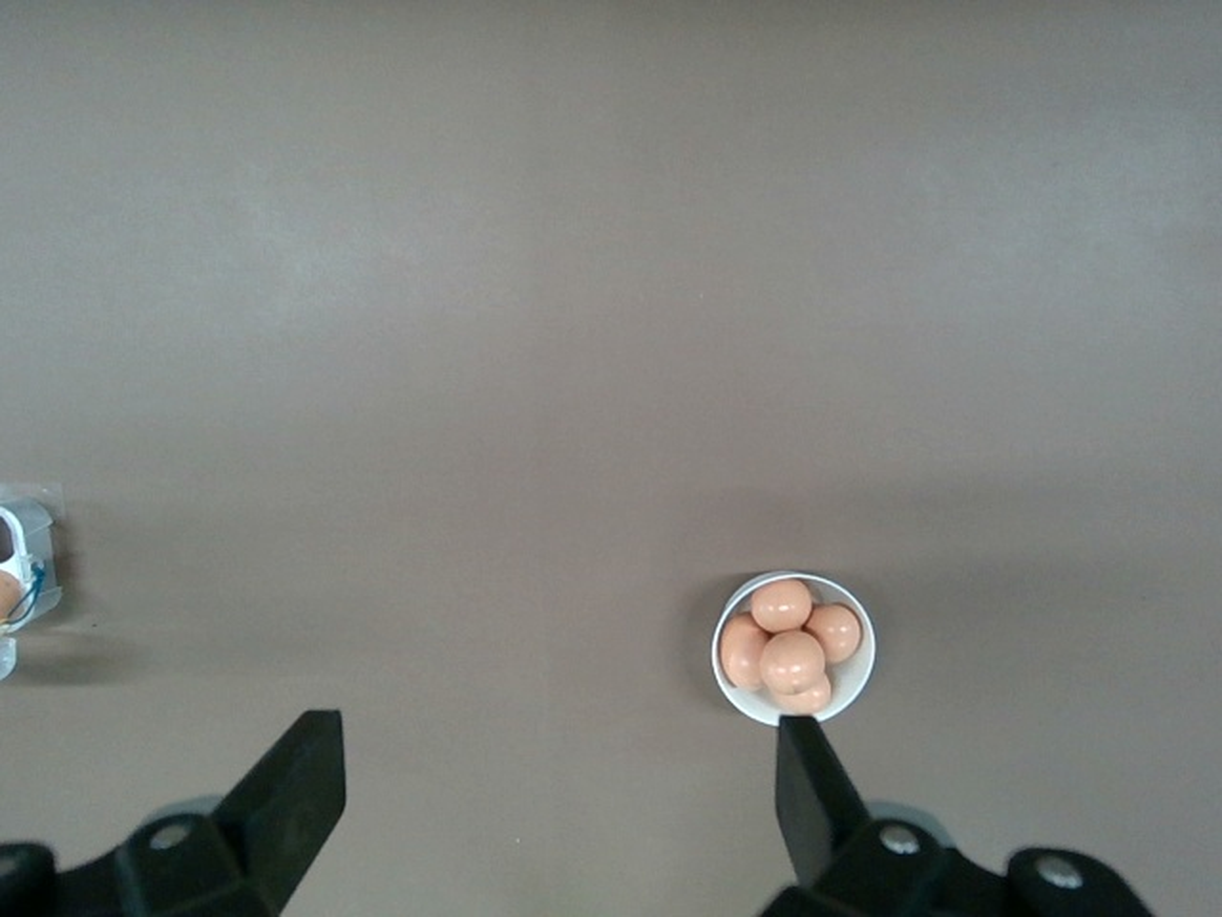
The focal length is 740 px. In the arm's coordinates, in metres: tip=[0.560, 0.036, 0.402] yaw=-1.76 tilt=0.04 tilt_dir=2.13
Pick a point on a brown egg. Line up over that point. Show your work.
Brown egg: pixel (791, 663)
Spot straight below the gripper: (610, 465)
Gap right in the image ≈ 0.124 m
Gap up in the image ≈ -0.127 m
Image right, in the arm's axes = (cos(yaw), sin(yaw)) = (cos(-1.76), sin(-1.76)) = (-0.188, -0.982)
Image up, in the arm's axes = (-sin(yaw), cos(yaw)) = (0.982, -0.188)
Move = gap right × image right + gap up × image up = 0.124 × (-0.188, -0.982) + (-0.127) × (0.982, -0.188) = (-0.148, -0.098) m
New position = tip + move = (0.560, 0.036) + (-0.148, -0.098) = (0.412, -0.062) m
Distance to move = √((-0.148)² + (-0.098)²) = 0.178 m
Lined up to begin with (within 0.02 m)? 0.178 ≥ 0.02, so no
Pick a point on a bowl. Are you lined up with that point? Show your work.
Bowl: pixel (850, 673)
Spot straight below the gripper: (610, 465)
Gap right in the image ≈ 0.176 m
Gap up in the image ≈ -0.150 m
Image right, in the arm's axes = (cos(yaw), sin(yaw)) = (cos(-1.76), sin(-1.76)) = (-0.188, -0.982)
Image up, in the arm's axes = (-sin(yaw), cos(yaw)) = (0.982, -0.188)
Move = gap right × image right + gap up × image up = 0.176 × (-0.188, -0.982) + (-0.150) × (0.982, -0.188) = (-0.180, -0.145) m
New position = tip + move = (0.560, 0.036) + (-0.180, -0.145) = (0.380, -0.109) m
Distance to move = √((-0.180)² + (-0.145)²) = 0.231 m
Lined up (within 0.02 m)? 0.231 ≥ 0.02, so no
